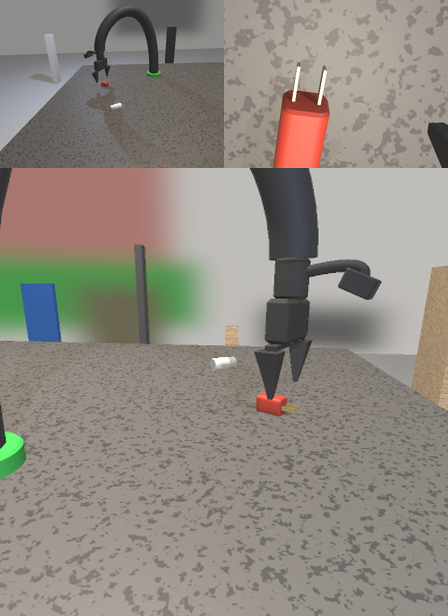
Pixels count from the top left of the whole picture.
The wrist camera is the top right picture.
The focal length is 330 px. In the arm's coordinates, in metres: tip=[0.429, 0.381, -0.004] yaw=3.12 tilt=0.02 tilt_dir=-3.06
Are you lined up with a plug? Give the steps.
Plug: at (301, 131)
Spot straight below the gripper: (309, 112)
Gap right in the image ≈ -0.004 m
Gap up in the image ≈ -0.008 m
Image right, in the arm's axes = (cos(yaw), sin(yaw)) = (cos(3.12), sin(3.12)) = (-1.000, 0.022)
Image up, in the arm's axes = (-sin(yaw), cos(yaw)) = (-0.022, -1.000)
Move = gap right × image right + gap up × image up = -0.004 × (-1.000, 0.022) + (-0.008) × (-0.022, -1.000) = (0.004, 0.008) m
Goal = tip + move = (0.429, 0.381) + (0.004, 0.008) = (0.433, 0.389) m
Distance to move = √(0.004² + 0.008²) = 0.009 m
Lined up (within 0.02 m)? 0.009 < 0.02, so yes
